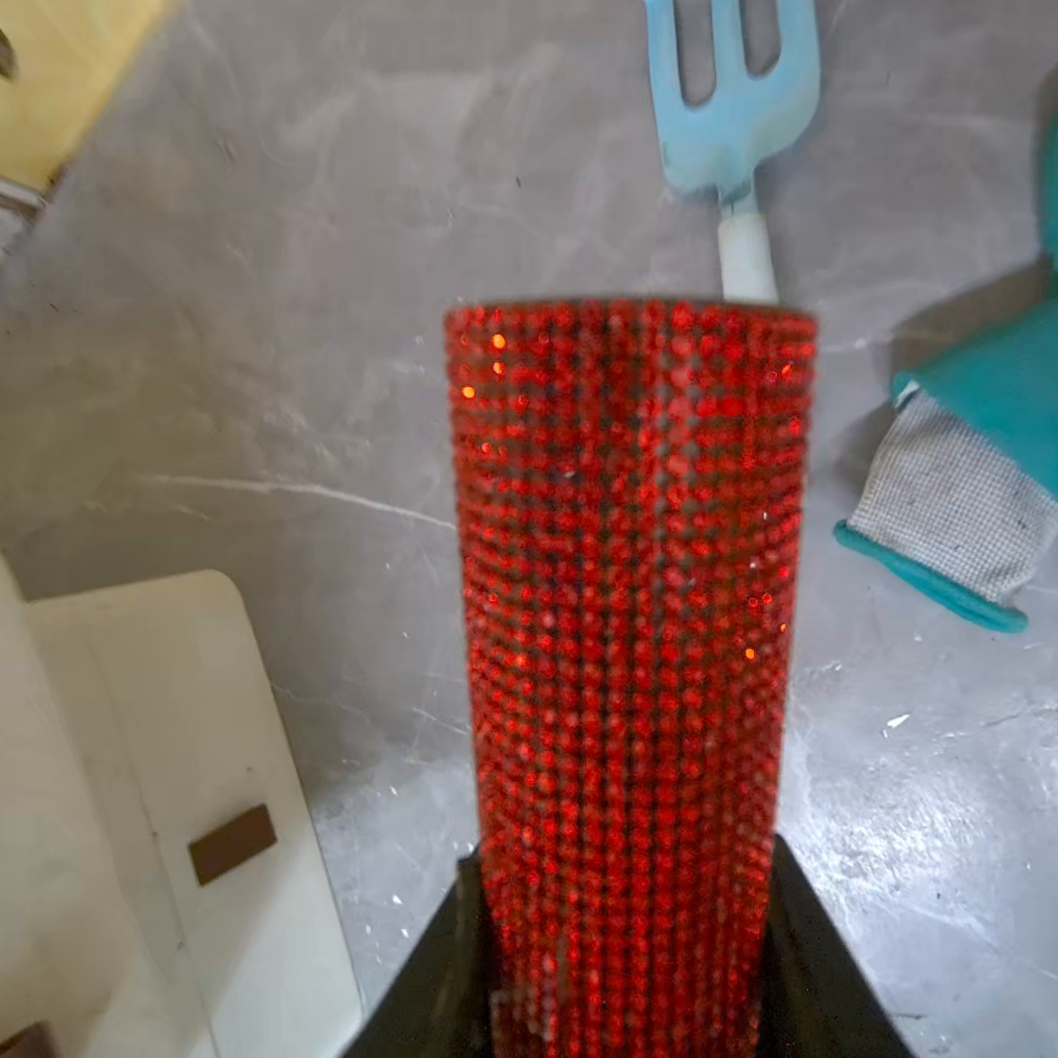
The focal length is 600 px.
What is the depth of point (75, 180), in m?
0.387
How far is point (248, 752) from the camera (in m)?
0.332
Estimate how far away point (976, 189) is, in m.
0.212
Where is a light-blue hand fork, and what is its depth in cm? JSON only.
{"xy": [726, 133], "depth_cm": 23.6}
